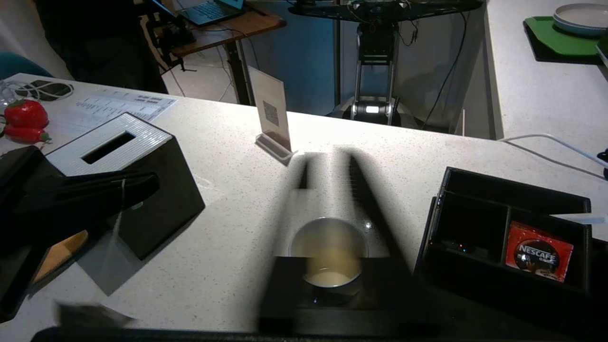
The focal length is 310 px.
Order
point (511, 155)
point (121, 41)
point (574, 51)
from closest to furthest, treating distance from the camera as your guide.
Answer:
point (511, 155) → point (574, 51) → point (121, 41)

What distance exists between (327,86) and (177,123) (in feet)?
4.305

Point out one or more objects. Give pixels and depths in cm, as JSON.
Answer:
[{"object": "cup", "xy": [327, 252], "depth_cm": 39.6}, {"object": "black tissue box", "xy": [119, 143], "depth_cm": 45.0}, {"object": "red sachet", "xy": [539, 252], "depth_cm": 35.3}]

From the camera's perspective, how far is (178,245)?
0.488m

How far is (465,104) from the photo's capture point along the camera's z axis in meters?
1.298

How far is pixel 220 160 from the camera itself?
63.1 centimetres

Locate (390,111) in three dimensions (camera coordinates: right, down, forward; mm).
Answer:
(383, -269, 1331)

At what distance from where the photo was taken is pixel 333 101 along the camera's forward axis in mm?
1974

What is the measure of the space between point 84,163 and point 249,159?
0.285 meters

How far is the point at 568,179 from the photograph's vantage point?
488 mm

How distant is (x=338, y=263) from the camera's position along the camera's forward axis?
0.396 meters

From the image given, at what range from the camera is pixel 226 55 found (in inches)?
57.58

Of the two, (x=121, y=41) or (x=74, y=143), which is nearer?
(x=74, y=143)

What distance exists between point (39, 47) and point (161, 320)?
2320mm

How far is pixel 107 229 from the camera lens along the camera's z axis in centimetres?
51.9

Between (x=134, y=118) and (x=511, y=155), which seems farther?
(x=511, y=155)

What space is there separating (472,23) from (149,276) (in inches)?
61.26

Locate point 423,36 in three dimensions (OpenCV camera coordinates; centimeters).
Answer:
(60.5, -68.3, 151.4)
